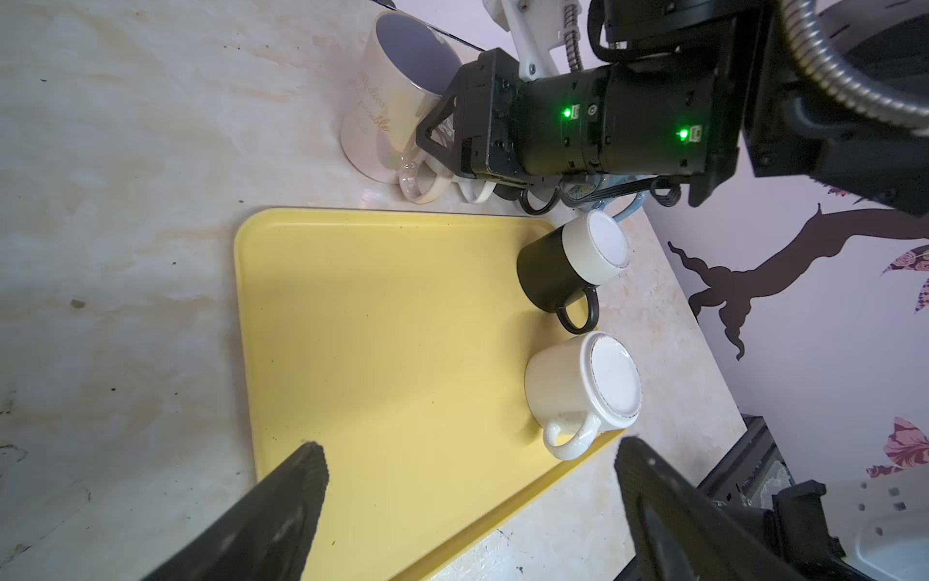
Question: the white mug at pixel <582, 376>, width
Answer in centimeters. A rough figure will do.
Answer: 11

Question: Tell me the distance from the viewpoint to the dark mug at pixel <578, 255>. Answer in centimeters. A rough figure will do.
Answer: 34

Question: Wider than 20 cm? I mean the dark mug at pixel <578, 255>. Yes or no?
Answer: no

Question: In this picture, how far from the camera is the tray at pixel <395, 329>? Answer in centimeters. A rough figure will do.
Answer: 29

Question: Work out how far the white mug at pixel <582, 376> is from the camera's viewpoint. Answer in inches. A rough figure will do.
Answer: 11

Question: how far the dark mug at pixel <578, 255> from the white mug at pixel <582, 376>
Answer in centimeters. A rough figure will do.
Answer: 12

